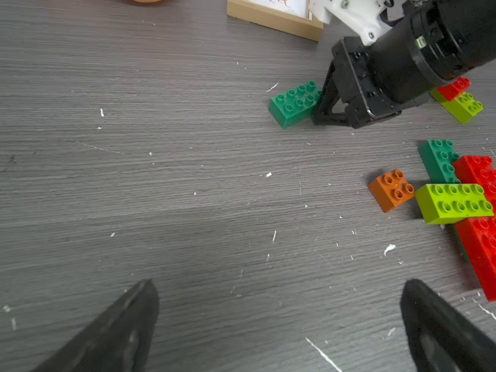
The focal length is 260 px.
1. Should the camera pan left to bring the loose orange-brown square brick located at (391, 190) to the centre of the shot?
no
2. Which side, left or right, should the arm veer to avoid clipping the lime brick located at (454, 203)?
left
3. Is it accurate to tell a viewer of this photo that the loose orange-brown square brick located at (391, 190) sits on the right side of the dark green lego brick located at (294, 104)?
yes
4. Would the centre of the photo get closer to the lime brick located at (454, 203) if the lime brick located at (454, 203) were nudged slightly leftward?
yes
5. With y growing downward, would a filter keeping objects whose y is greater than the y of the dark green lego brick located at (294, 104) keep the loose orange-brown square brick located at (391, 190)?
yes
